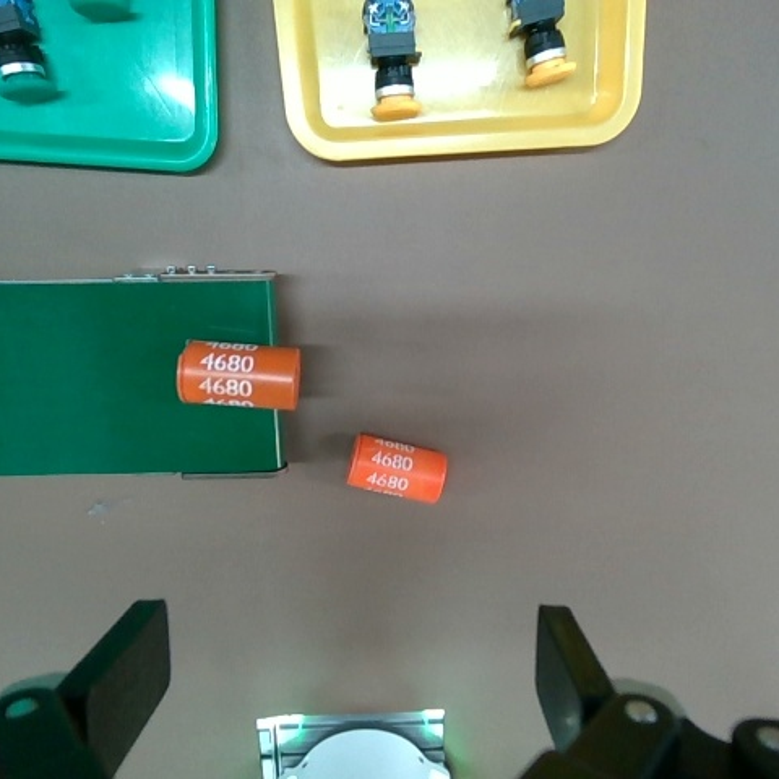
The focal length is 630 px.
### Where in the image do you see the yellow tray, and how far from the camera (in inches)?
x=461, y=137, 19 inches

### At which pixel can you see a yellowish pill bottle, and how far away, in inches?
not in this picture

